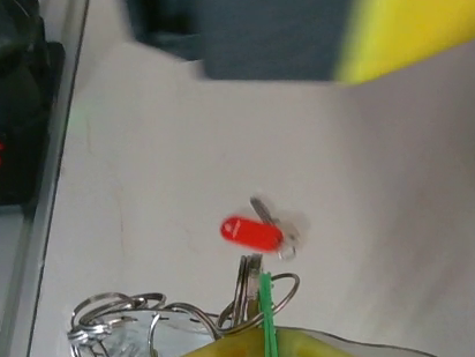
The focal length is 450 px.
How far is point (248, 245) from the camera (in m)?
0.338
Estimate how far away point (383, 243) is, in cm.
35.0
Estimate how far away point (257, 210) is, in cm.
35.9
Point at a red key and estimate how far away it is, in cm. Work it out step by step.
Pixel: (264, 237)
Edges: (221, 226), (281, 242)
Span in the image = √((281 - 221)² + (242 - 226)²) = 62 px
Physical span ≈ 4.8 cm
Depth = focal length × physical span / span in the image = 450 × 4.8 / 62 = 34.8 cm
